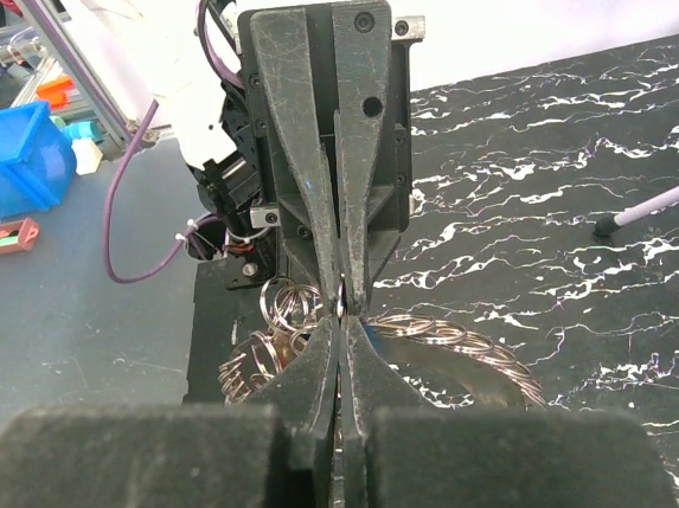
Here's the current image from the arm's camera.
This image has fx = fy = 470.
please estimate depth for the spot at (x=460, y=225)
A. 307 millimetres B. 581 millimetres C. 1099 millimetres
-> B.
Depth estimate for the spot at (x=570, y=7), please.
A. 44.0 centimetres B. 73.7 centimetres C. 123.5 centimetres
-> B.
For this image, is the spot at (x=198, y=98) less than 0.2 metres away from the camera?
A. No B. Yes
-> A.
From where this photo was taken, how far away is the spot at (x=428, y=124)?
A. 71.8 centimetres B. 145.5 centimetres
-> A.
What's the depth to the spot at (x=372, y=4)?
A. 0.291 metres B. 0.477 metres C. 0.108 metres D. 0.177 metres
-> D.
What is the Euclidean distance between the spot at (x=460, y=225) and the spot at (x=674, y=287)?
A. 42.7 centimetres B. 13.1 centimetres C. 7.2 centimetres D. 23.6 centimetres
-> D.
